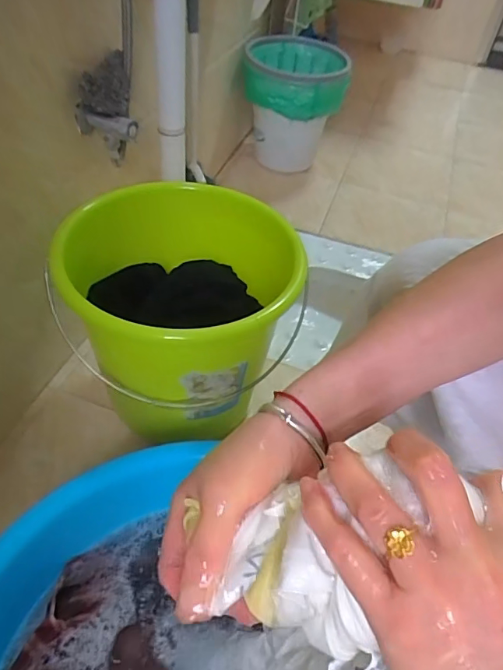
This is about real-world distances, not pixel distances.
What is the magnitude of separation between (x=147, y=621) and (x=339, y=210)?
101.8cm

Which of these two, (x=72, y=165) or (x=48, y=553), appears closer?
(x=48, y=553)

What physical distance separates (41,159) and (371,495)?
0.620m

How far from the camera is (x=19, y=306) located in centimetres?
66.9

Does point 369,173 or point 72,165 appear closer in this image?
point 72,165

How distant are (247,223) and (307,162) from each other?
2.533ft

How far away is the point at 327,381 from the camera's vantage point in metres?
0.299

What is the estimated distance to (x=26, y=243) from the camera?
63.5 centimetres

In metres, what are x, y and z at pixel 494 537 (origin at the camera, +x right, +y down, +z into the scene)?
(0.103, 0.086, 0.200)

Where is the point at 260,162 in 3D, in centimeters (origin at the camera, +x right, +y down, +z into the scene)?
(2.5, -47.3, 130.8)

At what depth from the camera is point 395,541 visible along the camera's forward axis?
7.55 inches

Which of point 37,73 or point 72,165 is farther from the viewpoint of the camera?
point 72,165

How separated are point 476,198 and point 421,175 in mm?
171

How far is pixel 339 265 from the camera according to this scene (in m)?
1.100

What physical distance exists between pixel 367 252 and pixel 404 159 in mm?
483

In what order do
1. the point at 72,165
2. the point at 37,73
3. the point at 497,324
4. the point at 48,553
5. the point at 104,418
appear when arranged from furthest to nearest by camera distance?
the point at 104,418, the point at 72,165, the point at 37,73, the point at 48,553, the point at 497,324

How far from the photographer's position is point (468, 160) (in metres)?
1.499

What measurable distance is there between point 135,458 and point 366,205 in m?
0.977

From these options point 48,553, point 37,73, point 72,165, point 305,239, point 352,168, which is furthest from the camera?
point 352,168

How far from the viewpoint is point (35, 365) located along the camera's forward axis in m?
0.747

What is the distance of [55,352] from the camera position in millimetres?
794

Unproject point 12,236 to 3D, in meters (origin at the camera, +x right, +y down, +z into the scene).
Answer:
(-0.303, -0.125, 0.610)

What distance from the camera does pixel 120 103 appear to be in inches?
25.64
